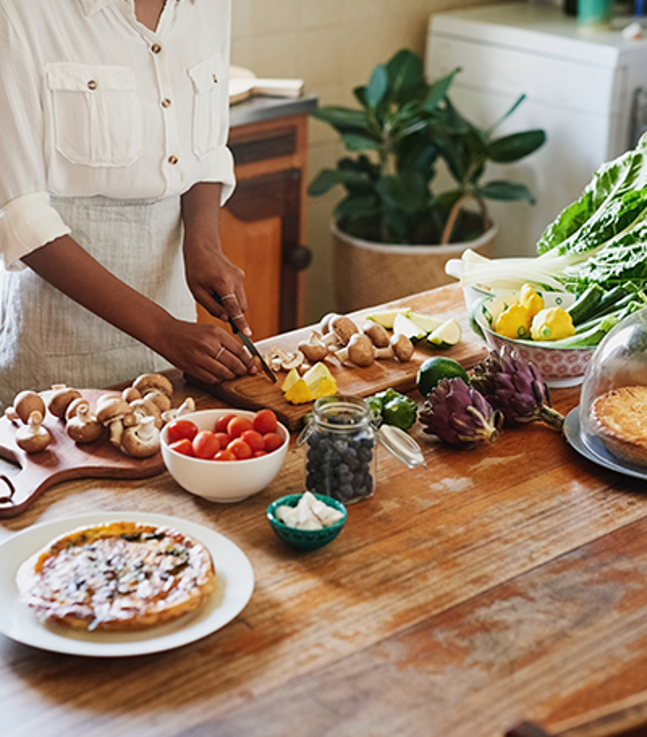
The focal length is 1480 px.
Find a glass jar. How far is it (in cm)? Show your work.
Position in the image: (348, 448)
Opposite edges: (298, 443), (418, 446)
Size in the image = √((418 − 298)² + (446 − 443)²) = 120 px
Actual size ≈ 14.4 cm
Distance = focal length × actual size ÷ size in the image = 1480 × 14.4 ÷ 120 = 177.6 cm
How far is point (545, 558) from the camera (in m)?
1.702
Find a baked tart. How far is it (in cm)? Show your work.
Position in the image: (117, 577)
Opposite edges: (18, 584), (214, 571)
Size in the image = √((214 − 18)² + (584 − 571)²) = 196 px
Actual size ≈ 21.1 cm
Distance = focal length × actual size ÷ size in the image = 1480 × 21.1 ÷ 196 = 159.3 cm
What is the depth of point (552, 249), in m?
2.344
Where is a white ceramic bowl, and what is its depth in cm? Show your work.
Position in the image: (224, 471)
Opposite edges: (164, 459), (280, 469)
Size in the image = √((280 − 164)² + (469 − 459)²) = 116 px
Actual size ≈ 13.9 cm
Distance = focal length × actual size ÷ size in the image = 1480 × 13.9 ÷ 116 = 177.3 cm
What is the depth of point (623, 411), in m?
1.908
